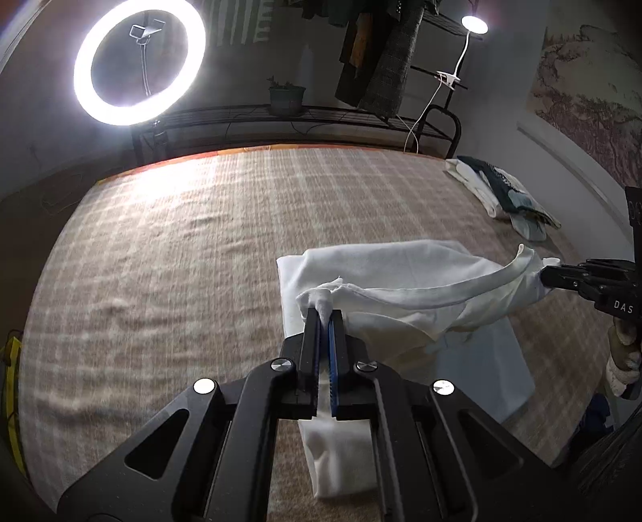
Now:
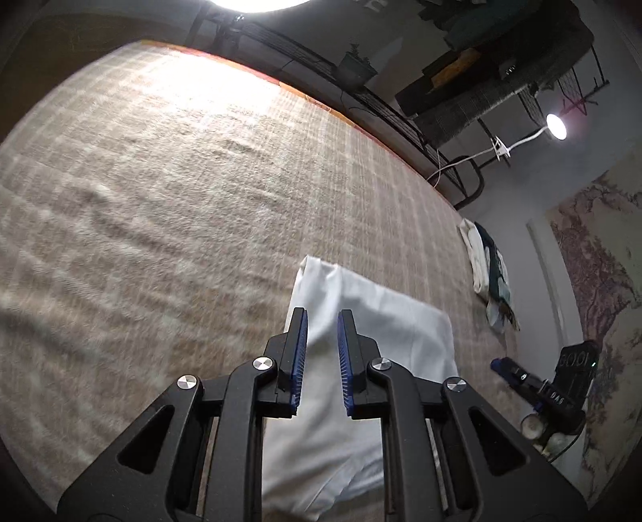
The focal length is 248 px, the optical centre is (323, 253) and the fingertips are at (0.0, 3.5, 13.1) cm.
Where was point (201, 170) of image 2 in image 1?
[180, 254]
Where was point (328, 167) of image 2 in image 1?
[283, 194]
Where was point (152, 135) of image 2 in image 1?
[136, 248]
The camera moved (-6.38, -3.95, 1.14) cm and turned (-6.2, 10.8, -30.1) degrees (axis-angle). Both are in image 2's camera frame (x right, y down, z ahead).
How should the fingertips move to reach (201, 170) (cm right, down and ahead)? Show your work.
In image 1: (180, 254)
Lens distortion: too large to triangulate
Estimated depth ~ 19.4 cm
Right of the camera ~ -10.9 cm
Down from the camera ~ -7.4 cm
Offset = (right, down, depth) - fingertips = (-10.9, -7.4, 19.4) - (0.0, 3.5, 13.1) = (-10.9, -10.9, 6.3) cm
Is that point where the fingertips would close? no
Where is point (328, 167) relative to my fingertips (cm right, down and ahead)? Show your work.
In image 1: (283, 194)
Lens distortion: small
With the camera's turn undone = (283, 194) rotated by (6.2, -10.8, 30.1) degrees = (279, 137)
Shift in x = 279 - 328 = -49 px
Pixels from centre = 279 - 323 = -44 px
Depth = (focal length * move right - pixels from centre * move ahead) / shift = (248 * (-6.38) - (-44) * 1.14) / (-49) = (-1582.24 - (-50.16)) / (-49) = -1532.08 / (-49) = 31.3 cm
Right of the camera ~ 0.7 cm
Down from the camera ~ -11.2 cm
Offset = (right, down, depth) - fingertips = (0.7, -11.2, 31.3) - (0.0, 3.5, 13.1) = (0.7, -14.7, 18.2) cm
Is that point where the fingertips would close? no
